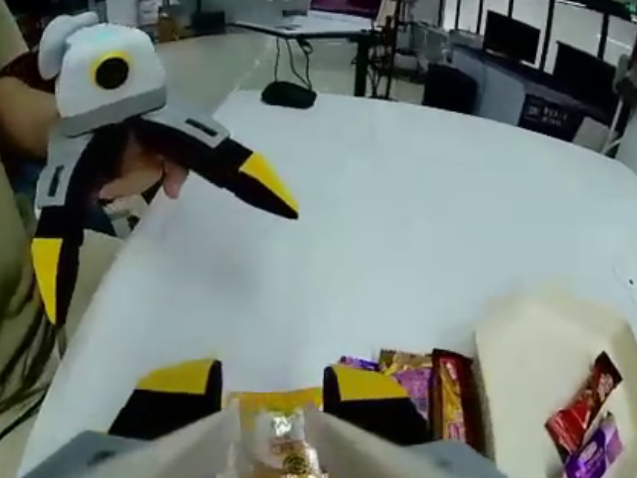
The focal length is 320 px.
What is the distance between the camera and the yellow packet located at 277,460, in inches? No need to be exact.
Approx. 5 inches.

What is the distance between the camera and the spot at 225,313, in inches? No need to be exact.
Approx. 8 inches.

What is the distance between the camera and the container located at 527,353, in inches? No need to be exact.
Approx. 8 inches.

